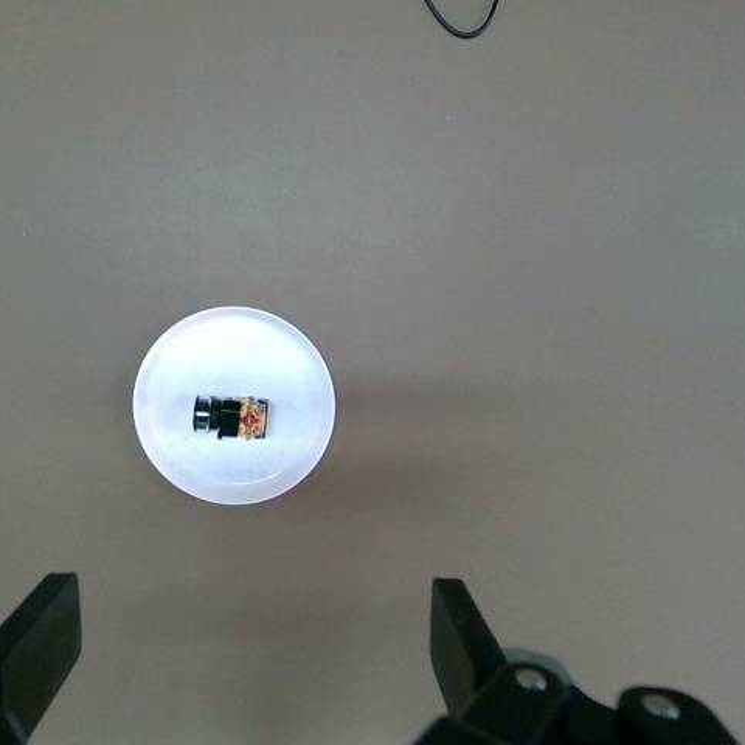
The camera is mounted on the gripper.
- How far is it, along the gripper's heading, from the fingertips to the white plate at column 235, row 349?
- 40.2 centimetres
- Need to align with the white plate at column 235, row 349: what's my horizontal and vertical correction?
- left: 4.6 centimetres and up: 3.7 centimetres
